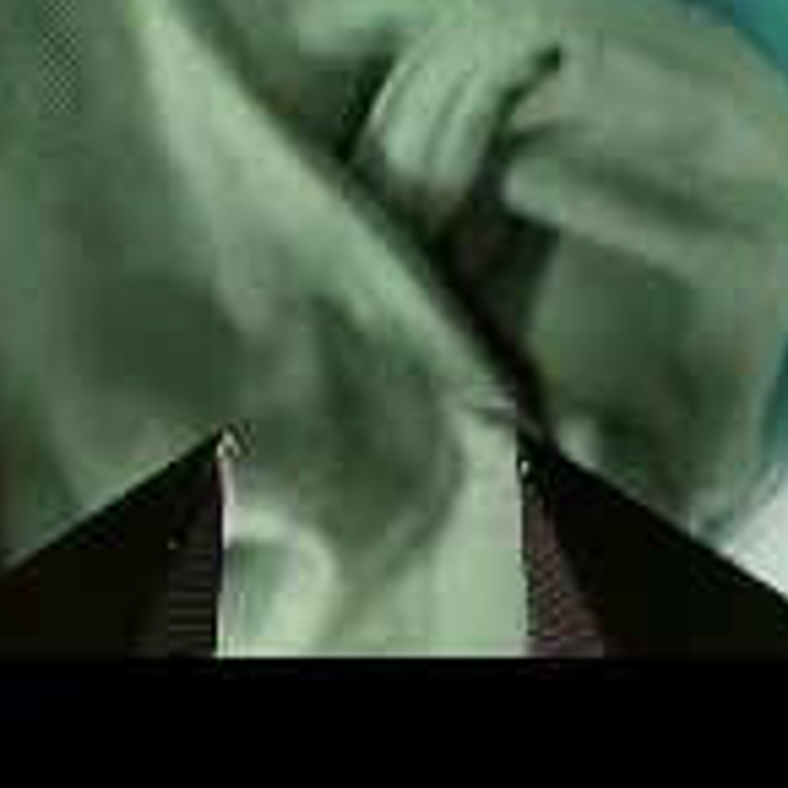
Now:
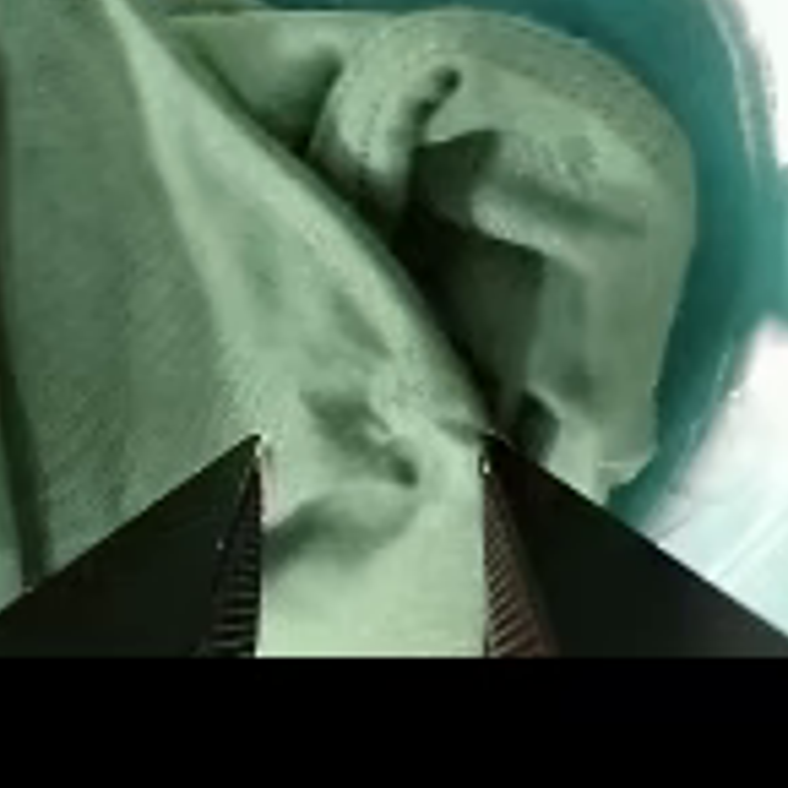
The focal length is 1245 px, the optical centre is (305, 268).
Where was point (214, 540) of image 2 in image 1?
on the gripper
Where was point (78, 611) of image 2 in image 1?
on the gripper
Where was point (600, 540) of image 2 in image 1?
on the gripper
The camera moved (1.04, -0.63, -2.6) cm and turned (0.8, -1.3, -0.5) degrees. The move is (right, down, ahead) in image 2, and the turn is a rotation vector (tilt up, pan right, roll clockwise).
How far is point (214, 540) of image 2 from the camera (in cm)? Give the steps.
In image 1: it moves with the camera, so can't triangulate
Depth ≈ 13.3 cm
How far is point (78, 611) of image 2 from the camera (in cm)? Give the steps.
In image 1: it moves with the camera, so can't triangulate
Depth ≈ 11.6 cm
